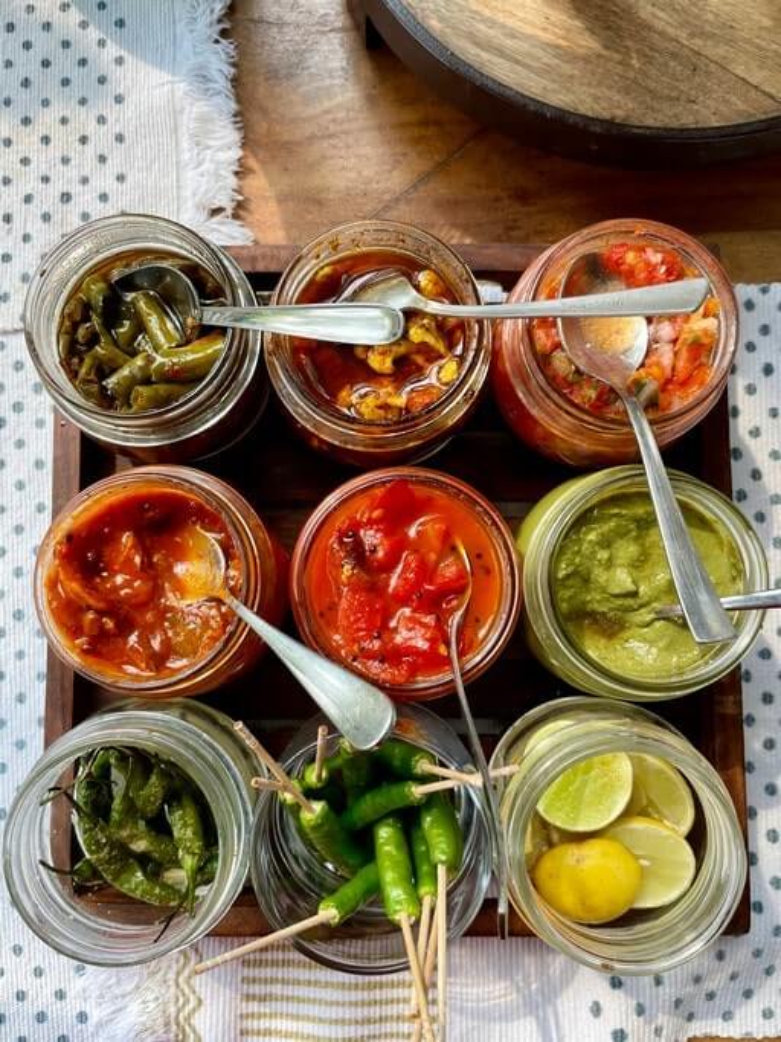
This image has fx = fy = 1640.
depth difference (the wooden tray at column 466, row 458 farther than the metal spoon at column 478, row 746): 0.087 m
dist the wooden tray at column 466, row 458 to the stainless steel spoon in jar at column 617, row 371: 0.081 m
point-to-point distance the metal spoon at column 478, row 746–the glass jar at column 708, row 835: 0.098 m
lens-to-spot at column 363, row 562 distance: 0.574 m
